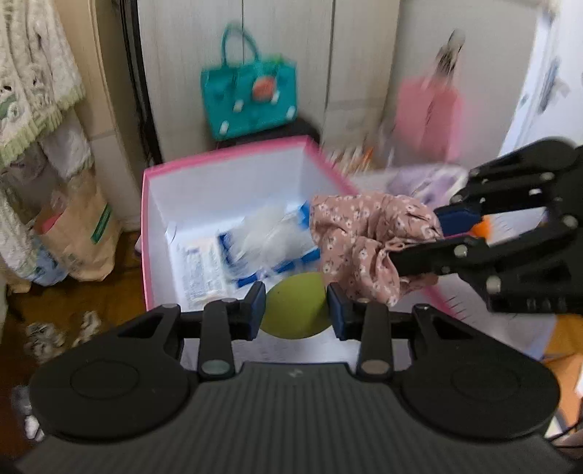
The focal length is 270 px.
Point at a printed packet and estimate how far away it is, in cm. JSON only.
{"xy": [237, 252], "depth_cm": 30.5}
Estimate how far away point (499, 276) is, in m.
0.092
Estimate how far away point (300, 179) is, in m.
0.366
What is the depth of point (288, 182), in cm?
36.3
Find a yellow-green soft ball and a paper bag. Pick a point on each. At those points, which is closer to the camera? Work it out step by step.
Yellow-green soft ball: pixel (295, 308), depth ≈ 14.9 cm
Paper bag: pixel (85, 233), depth ≈ 74.1 cm
Compare the depths: 14.9 < 74.1
Answer: yellow-green soft ball
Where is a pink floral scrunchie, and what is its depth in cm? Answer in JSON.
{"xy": [361, 237], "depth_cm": 15.5}
